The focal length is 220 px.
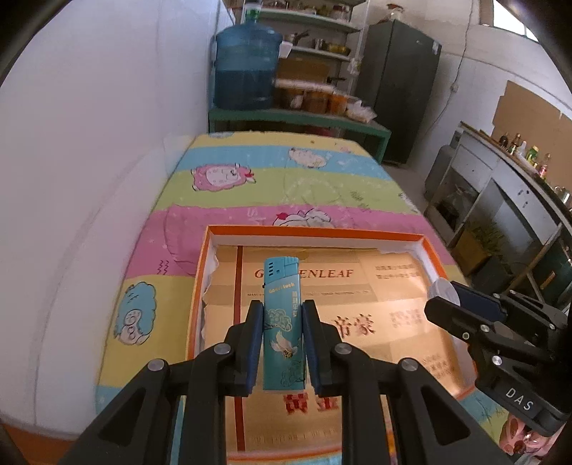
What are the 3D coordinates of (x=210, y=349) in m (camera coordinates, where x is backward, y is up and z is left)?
(-0.078, -0.040, 0.029)

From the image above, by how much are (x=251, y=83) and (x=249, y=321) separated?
928mm

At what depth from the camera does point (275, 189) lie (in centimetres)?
36.4

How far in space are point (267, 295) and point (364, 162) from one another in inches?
20.24

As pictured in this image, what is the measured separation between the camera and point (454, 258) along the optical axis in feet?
3.536

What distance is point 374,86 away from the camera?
137.5 cm

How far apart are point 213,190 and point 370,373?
13.76 inches

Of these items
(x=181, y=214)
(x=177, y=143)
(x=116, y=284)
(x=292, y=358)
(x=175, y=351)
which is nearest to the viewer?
(x=292, y=358)

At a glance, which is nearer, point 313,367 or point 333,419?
point 313,367

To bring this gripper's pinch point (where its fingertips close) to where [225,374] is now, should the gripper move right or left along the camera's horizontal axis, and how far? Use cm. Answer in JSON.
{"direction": "left", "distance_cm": 2.1}

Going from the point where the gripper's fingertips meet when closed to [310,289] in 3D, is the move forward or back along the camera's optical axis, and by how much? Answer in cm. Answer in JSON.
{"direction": "forward", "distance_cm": 10.0}

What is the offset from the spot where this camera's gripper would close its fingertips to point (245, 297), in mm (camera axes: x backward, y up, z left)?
(-84, -13, 38)

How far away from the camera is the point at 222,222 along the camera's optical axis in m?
0.293

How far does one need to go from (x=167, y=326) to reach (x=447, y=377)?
0.310 meters

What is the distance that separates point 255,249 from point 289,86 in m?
0.838

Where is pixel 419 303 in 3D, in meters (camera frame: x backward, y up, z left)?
(-0.229, -0.067, -0.168)

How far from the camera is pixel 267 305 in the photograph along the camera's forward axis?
0.121 metres

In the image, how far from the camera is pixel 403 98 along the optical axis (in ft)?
4.579

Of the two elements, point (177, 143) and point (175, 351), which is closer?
point (175, 351)

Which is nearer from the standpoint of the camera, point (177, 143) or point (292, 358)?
point (292, 358)

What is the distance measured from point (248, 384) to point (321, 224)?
10.40 inches

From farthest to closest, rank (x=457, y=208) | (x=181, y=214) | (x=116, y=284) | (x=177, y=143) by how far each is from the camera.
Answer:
(x=457, y=208)
(x=177, y=143)
(x=181, y=214)
(x=116, y=284)

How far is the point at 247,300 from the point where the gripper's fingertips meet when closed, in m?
0.090

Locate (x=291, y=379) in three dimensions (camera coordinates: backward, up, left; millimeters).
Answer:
(-97, -65, -4)

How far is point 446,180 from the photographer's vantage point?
3.699ft

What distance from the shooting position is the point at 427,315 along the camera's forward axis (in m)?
0.125

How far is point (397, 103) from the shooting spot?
1437 millimetres
